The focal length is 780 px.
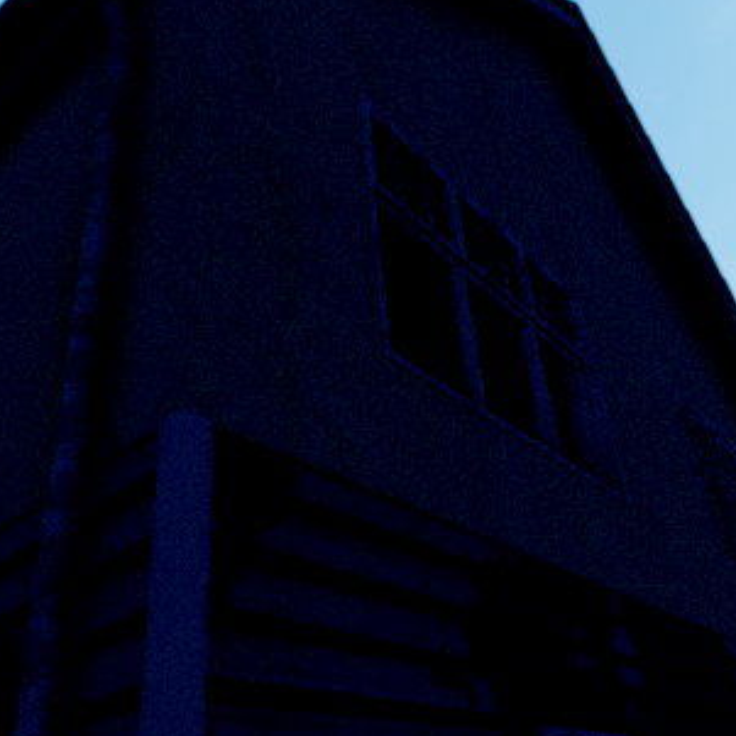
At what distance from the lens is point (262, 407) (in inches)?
123

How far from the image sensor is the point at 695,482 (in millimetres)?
7528

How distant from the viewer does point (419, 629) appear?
10.6 feet

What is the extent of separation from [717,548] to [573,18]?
266 inches

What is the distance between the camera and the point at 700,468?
817cm

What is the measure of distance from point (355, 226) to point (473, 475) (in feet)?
4.93

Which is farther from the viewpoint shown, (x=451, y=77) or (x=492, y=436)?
(x=451, y=77)

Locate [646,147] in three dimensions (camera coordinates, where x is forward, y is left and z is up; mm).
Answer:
(10363, -3711, 2880)

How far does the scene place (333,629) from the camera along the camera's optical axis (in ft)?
9.38

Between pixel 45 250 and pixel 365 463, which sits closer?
pixel 365 463

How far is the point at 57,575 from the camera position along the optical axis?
2771mm

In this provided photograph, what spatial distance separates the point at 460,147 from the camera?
628 centimetres

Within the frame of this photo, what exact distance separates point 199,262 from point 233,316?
0.81 feet

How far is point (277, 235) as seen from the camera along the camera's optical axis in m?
3.75

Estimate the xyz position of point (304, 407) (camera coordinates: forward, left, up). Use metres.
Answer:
(3.33, 0.26, -0.17)

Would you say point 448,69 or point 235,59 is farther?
point 448,69

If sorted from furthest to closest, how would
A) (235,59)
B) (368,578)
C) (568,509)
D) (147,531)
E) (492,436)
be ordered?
(568,509) > (492,436) > (235,59) > (368,578) > (147,531)

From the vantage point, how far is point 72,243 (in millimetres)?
4172

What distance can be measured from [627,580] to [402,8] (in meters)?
4.81

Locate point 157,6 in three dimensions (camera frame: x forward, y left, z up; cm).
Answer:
(465, 114, 198)

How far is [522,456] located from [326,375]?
172cm

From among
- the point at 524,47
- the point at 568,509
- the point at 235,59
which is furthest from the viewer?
the point at 524,47

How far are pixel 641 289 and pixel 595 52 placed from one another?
3256mm
